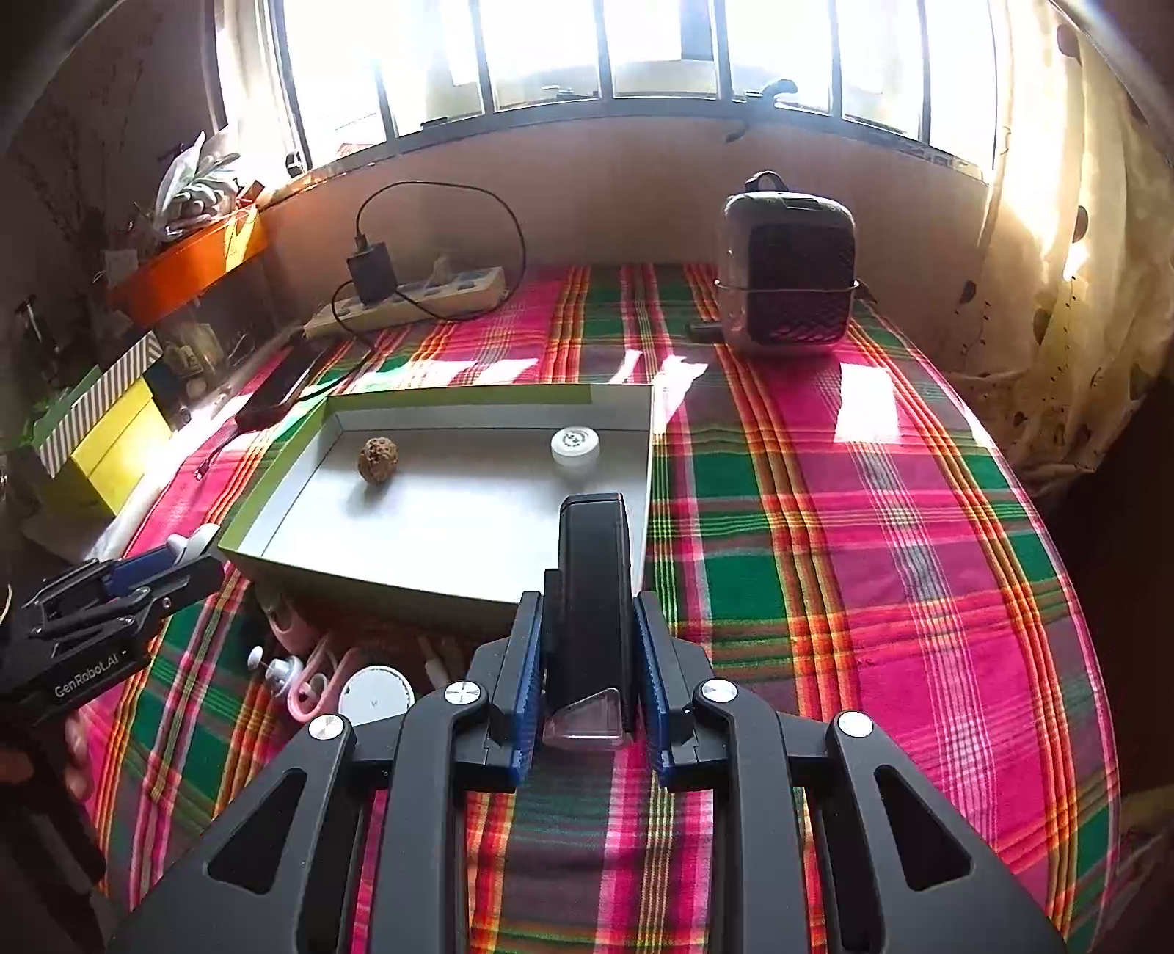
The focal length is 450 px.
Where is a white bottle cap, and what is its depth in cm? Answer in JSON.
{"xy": [577, 445], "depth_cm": 24.9}
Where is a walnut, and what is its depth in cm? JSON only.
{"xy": [381, 455], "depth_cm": 25.9}
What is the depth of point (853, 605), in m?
0.184
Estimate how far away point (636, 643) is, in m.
0.100
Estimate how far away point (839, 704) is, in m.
0.153
